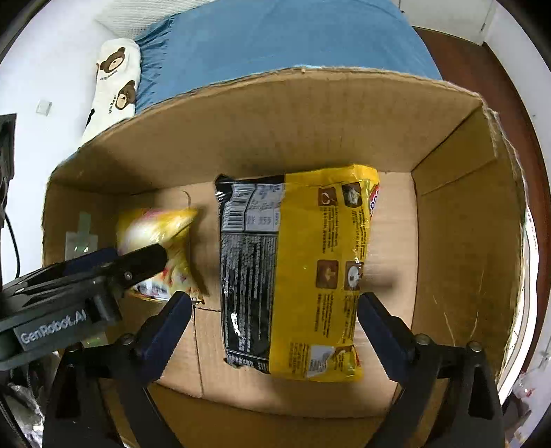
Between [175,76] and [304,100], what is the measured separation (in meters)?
0.355

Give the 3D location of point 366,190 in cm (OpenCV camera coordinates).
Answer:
(5.8, -2.2, 12.8)

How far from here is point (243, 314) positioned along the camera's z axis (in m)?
0.138

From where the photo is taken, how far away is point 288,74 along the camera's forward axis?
0.064 meters

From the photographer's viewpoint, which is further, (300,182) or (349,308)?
(300,182)

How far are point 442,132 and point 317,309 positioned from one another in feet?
0.427

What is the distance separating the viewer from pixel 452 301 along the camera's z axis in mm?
96

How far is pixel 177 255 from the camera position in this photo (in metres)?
0.152

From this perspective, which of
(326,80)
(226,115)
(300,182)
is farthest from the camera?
(300,182)

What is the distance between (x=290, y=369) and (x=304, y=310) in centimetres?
4.7

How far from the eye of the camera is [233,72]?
25.5 centimetres

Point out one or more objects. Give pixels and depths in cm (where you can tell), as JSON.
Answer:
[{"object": "small yellow snack bag", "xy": [160, 237], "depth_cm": 14.4}, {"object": "open cardboard box", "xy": [310, 112], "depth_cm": 8.7}, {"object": "bear-print pillow", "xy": [114, 80]}]

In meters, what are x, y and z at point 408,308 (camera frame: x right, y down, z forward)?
(0.109, 0.068, 0.143)

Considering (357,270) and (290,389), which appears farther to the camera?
(290,389)

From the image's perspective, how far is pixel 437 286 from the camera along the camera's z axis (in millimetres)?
115

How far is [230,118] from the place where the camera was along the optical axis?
0.092 meters

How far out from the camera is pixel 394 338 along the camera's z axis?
0.065m

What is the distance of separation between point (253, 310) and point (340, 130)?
0.401ft
